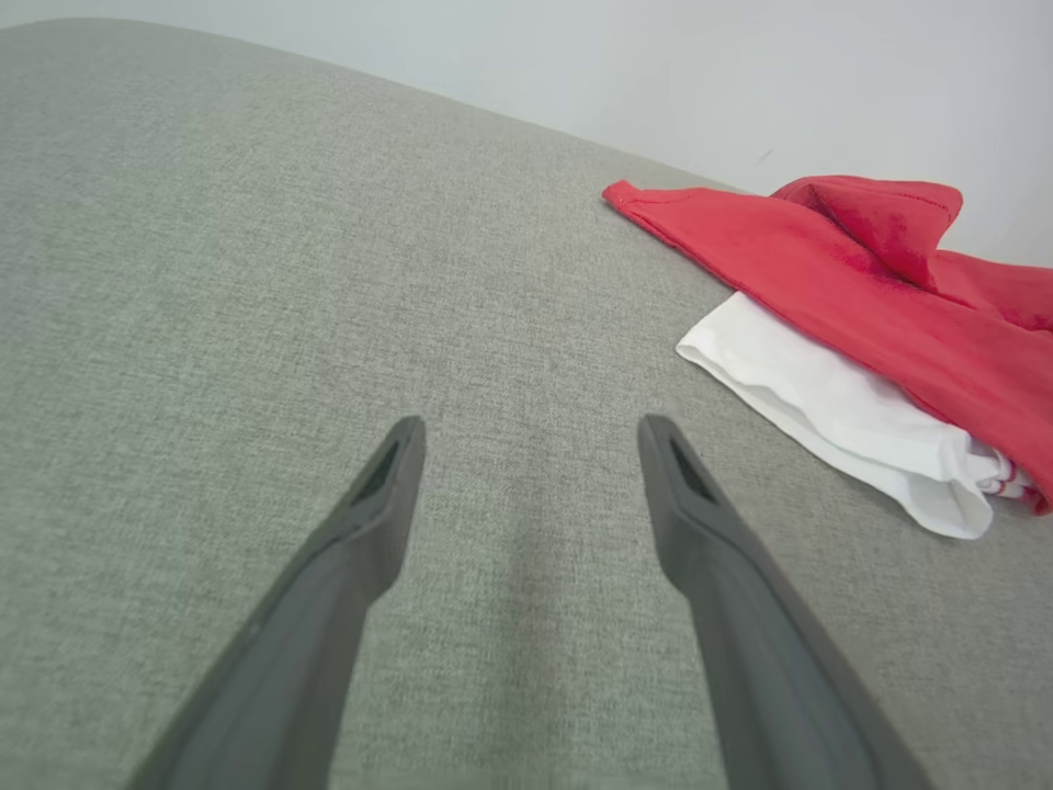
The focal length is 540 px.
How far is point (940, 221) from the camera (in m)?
0.267
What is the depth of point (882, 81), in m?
0.524
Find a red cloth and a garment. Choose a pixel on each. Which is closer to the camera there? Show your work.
Red cloth: pixel (1000, 341), depth: about 25.2 cm
Garment: pixel (845, 413), depth: about 20.3 cm
Depths: 20.3 < 25.2
Closer to the camera: garment
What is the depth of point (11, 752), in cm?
9.6
